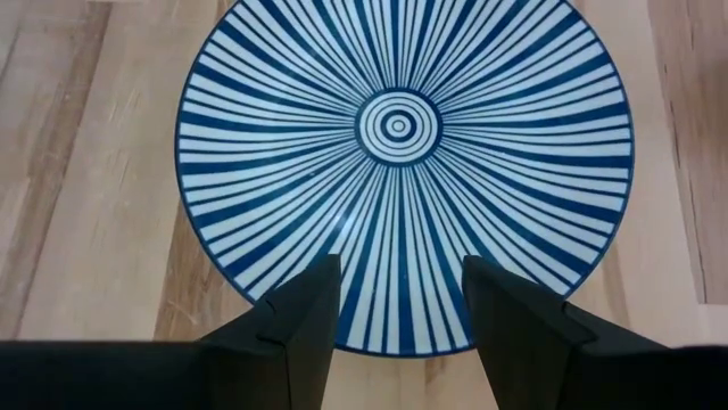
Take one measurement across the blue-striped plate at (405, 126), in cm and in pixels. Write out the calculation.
Real span ~ 20.6 cm
Opposite edges: (179, 178), (630, 178)
Apparent span = 630 - 179 = 451 px
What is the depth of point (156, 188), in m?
0.202
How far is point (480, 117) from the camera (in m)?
0.190
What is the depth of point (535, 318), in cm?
6.7
